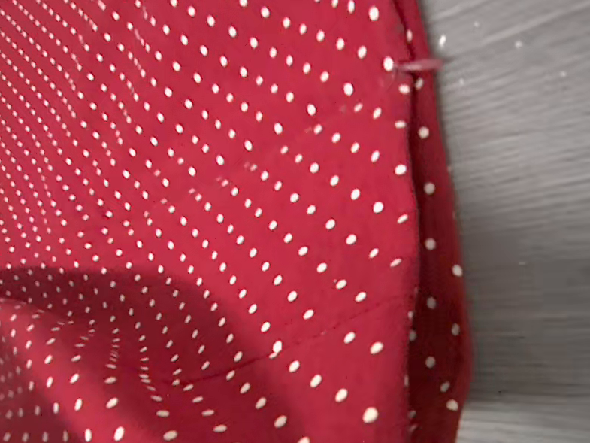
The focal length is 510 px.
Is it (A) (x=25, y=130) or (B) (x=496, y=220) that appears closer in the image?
(B) (x=496, y=220)

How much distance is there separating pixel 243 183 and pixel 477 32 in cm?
10.2

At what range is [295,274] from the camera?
0.192 m

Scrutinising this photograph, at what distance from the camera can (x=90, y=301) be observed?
0.904 feet

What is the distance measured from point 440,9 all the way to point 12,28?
338 millimetres

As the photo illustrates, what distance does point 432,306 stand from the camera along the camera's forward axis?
157 mm

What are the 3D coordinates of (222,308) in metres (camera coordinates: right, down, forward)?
(-0.031, 0.036, 0.211)

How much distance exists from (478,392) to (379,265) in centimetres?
4.9

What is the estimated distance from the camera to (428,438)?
0.443 ft

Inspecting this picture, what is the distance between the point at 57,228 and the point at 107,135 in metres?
0.065

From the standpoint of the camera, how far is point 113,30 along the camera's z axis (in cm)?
30.5

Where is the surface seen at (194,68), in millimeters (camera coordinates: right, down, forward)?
(-48, -65, 254)

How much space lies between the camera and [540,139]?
15.5cm

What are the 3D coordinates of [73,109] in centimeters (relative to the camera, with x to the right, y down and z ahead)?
(-13.5, -6.1, 32.3)

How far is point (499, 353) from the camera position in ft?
0.486

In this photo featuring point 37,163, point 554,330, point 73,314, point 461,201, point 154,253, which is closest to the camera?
point 554,330

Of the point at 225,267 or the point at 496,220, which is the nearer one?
the point at 496,220

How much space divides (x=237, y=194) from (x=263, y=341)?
0.202 feet

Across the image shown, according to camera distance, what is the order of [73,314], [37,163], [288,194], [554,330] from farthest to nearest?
1. [37,163]
2. [73,314]
3. [288,194]
4. [554,330]

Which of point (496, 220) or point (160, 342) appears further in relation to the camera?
point (160, 342)

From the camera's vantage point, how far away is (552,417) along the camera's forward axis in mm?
136

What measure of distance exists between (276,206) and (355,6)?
2.93 inches

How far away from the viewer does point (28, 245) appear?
1.086 ft
